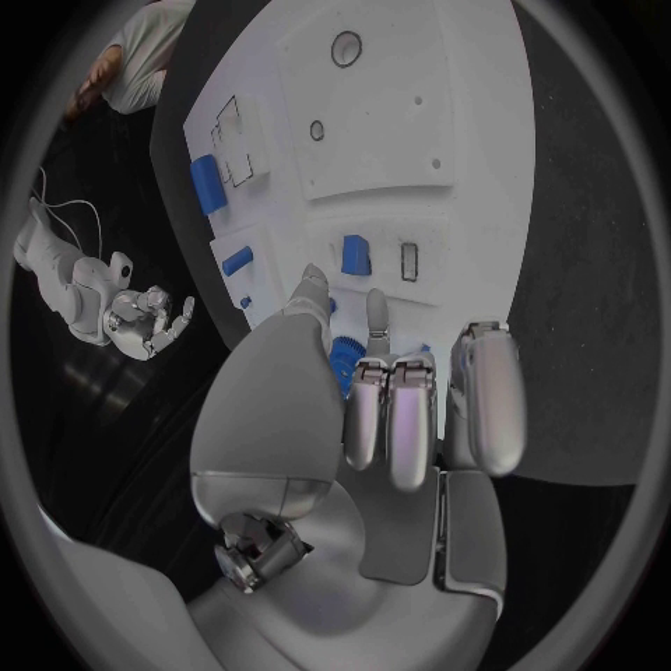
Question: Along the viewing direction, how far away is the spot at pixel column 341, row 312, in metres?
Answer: 0.190

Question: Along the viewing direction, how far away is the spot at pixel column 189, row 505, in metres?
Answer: 0.631

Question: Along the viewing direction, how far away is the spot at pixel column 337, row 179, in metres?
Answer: 0.116

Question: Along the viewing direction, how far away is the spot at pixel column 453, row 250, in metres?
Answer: 0.105

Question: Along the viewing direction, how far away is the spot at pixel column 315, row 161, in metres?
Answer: 0.116

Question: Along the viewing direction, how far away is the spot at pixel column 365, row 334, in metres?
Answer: 0.186

